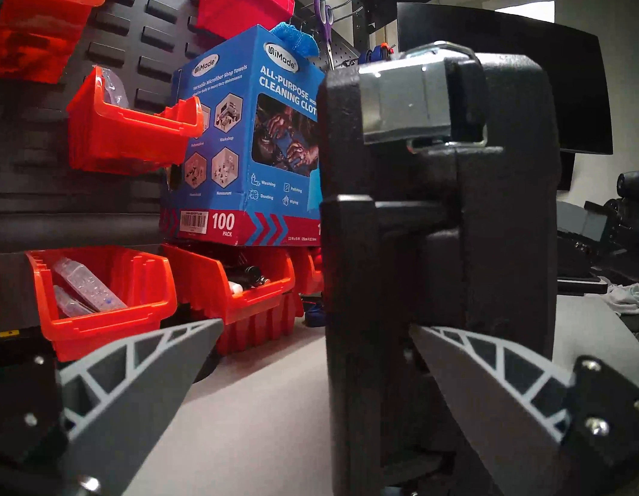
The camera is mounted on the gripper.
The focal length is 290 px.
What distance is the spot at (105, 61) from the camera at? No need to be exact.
The spot at (105, 61) sits about 0.32 meters away.
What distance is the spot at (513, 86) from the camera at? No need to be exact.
The spot at (513, 86) sits about 0.10 meters away.
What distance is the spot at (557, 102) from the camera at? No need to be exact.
The spot at (557, 102) sits about 0.64 meters away.
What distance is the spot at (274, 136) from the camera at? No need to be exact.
The spot at (274, 136) sits about 0.32 meters away.
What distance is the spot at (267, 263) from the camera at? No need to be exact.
The spot at (267, 263) sits about 0.37 meters away.
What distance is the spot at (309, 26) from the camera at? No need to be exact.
The spot at (309, 26) sits about 0.65 meters away.
